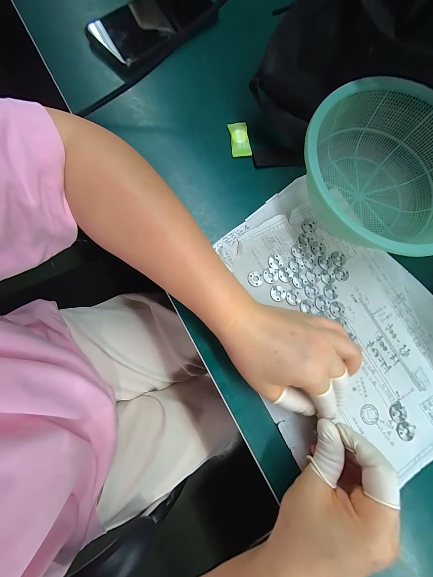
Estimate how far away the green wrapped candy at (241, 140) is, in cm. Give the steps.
Opposite edges: (236, 122), (242, 157)
Actual span ≈ 4.3 cm
Apparent span = √((242 − 236)² + (157 − 122)²) = 36 px
Focal length ≈ 220 px
Depth = focal length × actual span / apparent span = 220 × 4.3 / 36 = 26.3 cm
